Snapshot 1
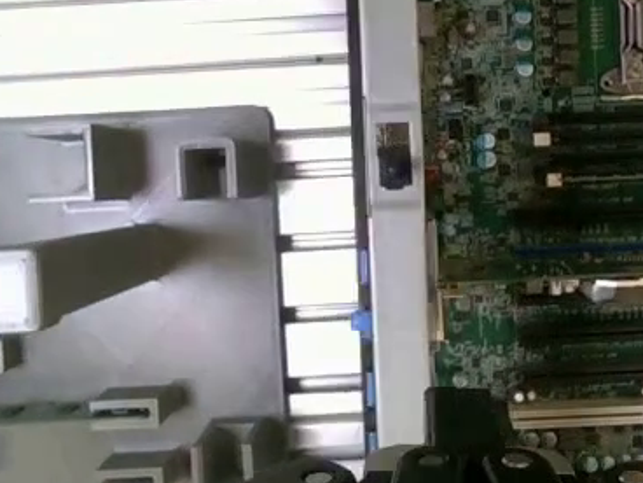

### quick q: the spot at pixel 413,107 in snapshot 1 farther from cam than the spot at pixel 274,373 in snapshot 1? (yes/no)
no

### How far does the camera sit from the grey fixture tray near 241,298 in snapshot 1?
38.3 cm

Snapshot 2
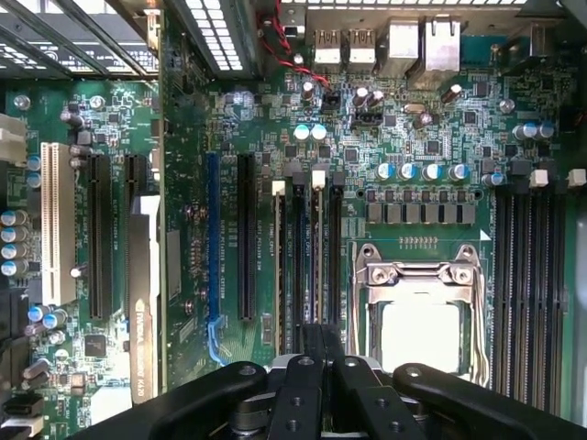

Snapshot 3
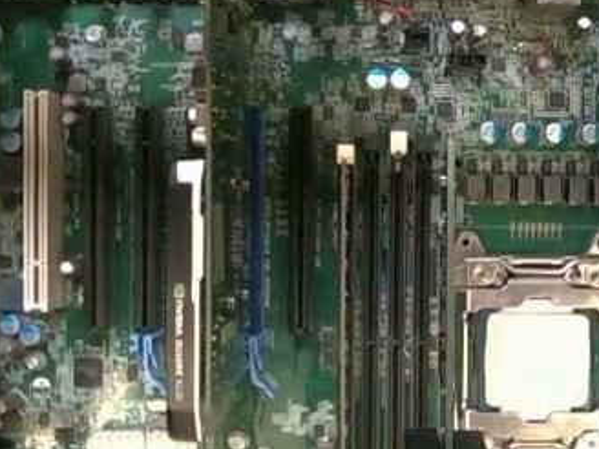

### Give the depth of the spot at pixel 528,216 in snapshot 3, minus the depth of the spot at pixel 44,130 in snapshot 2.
8.6 cm

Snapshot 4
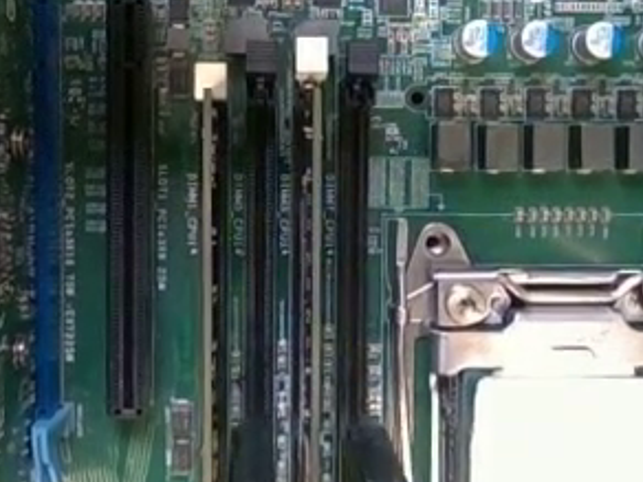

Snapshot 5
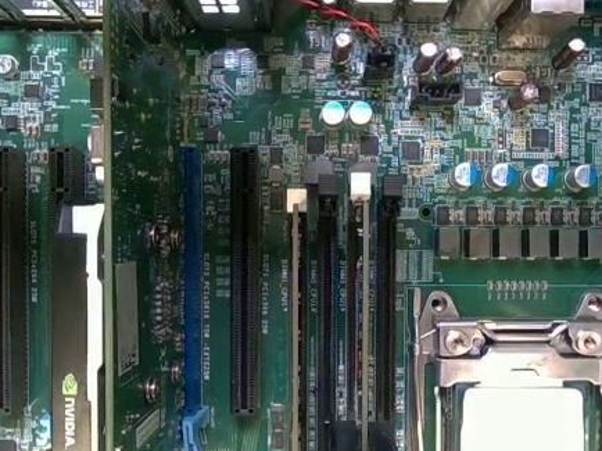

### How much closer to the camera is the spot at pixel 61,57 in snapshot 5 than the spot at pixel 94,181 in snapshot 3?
9.7 cm

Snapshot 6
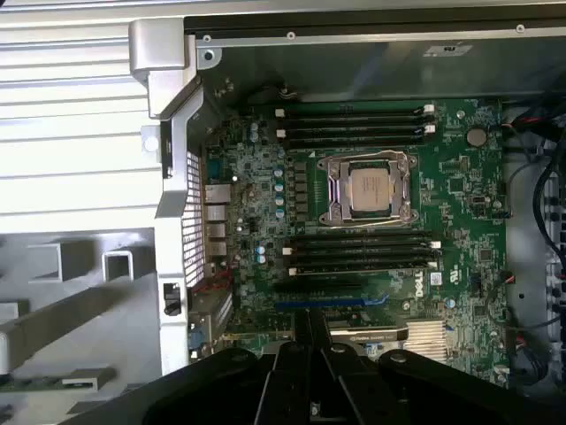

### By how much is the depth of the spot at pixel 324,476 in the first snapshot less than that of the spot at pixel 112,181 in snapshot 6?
27.5 cm

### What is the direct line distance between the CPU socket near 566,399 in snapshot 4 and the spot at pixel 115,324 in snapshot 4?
10.0 cm

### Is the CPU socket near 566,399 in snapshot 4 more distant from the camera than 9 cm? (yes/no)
yes

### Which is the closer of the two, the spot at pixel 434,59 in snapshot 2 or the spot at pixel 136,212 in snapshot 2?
the spot at pixel 136,212 in snapshot 2

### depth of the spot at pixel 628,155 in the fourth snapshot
19.3 cm

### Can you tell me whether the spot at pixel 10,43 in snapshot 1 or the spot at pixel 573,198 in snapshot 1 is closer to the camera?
the spot at pixel 573,198 in snapshot 1

